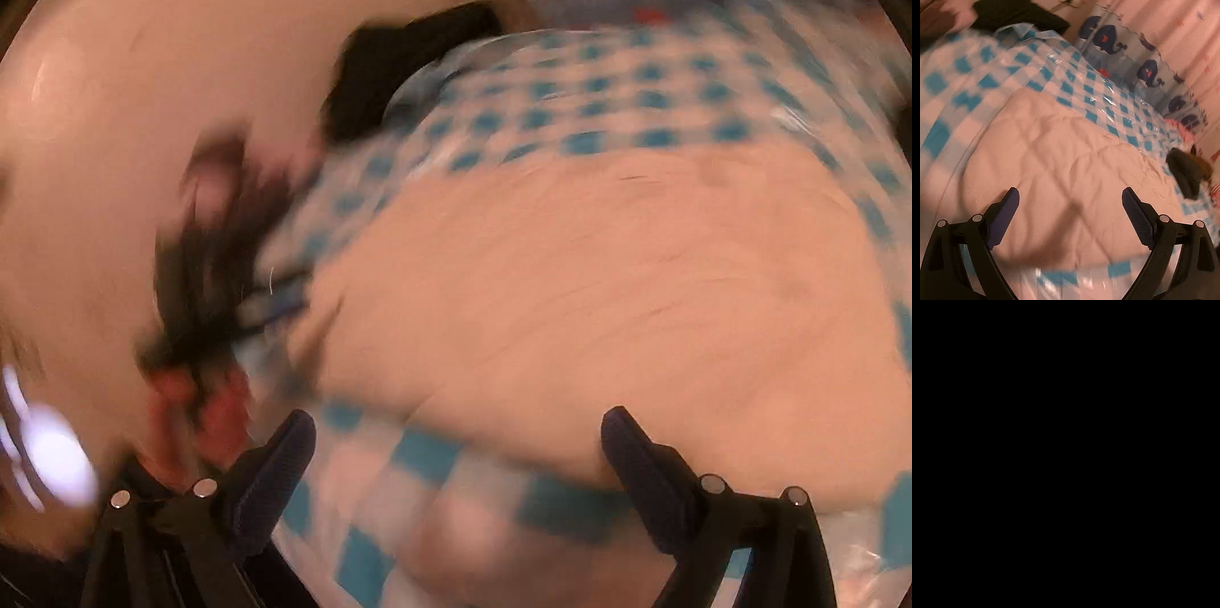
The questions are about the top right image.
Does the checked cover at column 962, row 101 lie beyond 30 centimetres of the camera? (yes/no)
no
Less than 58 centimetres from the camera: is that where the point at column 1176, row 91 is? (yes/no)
no
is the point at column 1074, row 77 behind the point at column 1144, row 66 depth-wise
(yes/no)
no
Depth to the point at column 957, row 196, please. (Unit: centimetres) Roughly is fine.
12
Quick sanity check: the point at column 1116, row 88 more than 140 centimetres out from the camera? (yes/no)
no
